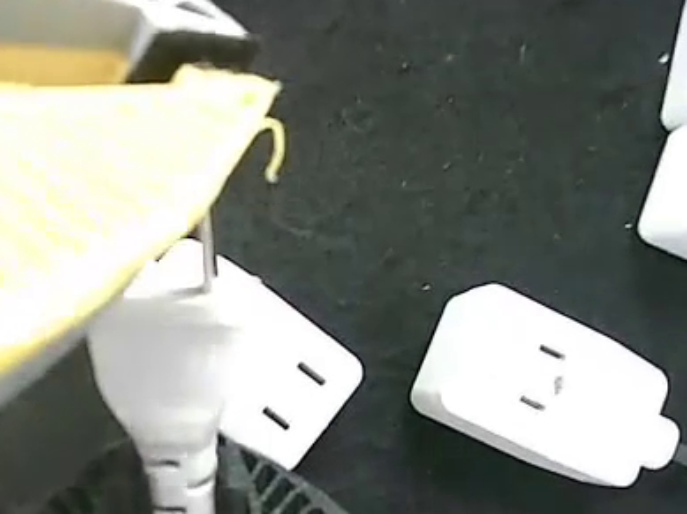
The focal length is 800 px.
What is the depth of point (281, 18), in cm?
19.3
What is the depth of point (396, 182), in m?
0.192
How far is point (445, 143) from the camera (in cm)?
19.4
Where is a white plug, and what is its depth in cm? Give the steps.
Pixel: (520, 377)
Edges: (433, 336), (675, 448)
Size in the image = sqrt((675 - 433)^2 + (448 - 336)^2) = 267 px
Actual size ≈ 5.8 cm
Depth = focal length * actual size / size in the image = 800 * 5.8 / 267 = 17.4 cm
